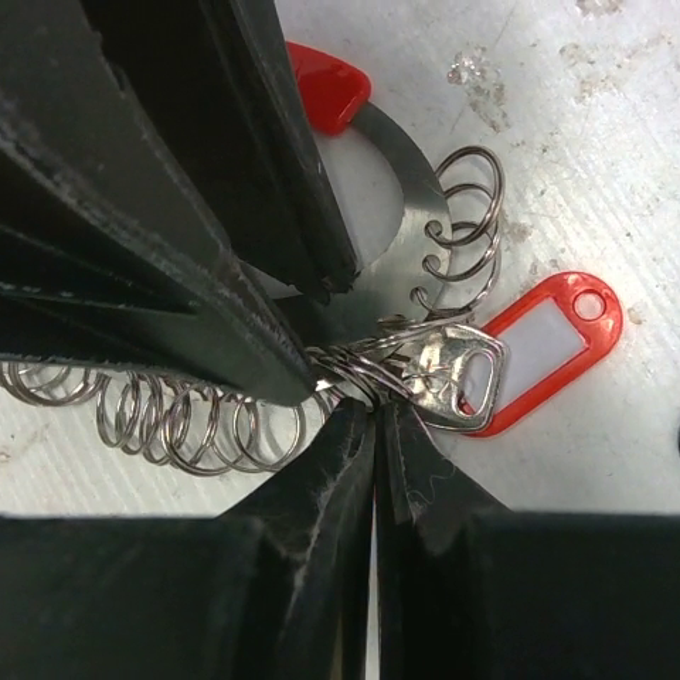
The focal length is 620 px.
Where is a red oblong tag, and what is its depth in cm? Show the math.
Pixel: (560, 326)
Edges: (503, 312), (561, 389)
Apparent span = sqrt((561 - 503)^2 + (389 - 312)^2) = 96 px
Real span: about 2.2 cm
Distance from the camera = focal length * real span / apparent span = 620 * 2.2 / 96 = 14.2 cm
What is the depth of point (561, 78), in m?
0.142
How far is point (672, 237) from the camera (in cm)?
13.8
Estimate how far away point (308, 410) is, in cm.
15.7
